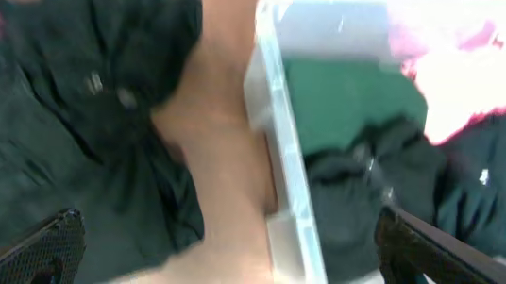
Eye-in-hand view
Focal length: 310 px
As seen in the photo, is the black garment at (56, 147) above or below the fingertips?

above

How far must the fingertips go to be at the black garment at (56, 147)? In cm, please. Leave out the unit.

20.6

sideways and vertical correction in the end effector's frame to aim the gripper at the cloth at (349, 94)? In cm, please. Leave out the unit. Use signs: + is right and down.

13.2, 4.9

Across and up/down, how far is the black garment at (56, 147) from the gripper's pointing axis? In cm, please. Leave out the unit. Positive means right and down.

-13.6, 6.2

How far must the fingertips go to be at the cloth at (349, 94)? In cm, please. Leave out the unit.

26.4

